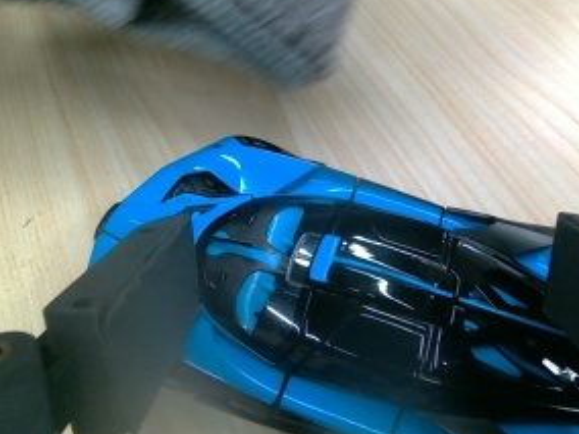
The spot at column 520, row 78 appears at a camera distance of 17.7 cm.
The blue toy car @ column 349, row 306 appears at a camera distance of 9.9 cm.
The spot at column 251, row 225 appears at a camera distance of 10.4 cm.
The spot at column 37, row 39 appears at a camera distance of 19.2 cm.
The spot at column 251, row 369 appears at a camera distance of 9.9 cm.
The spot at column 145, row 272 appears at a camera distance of 7.1 cm.
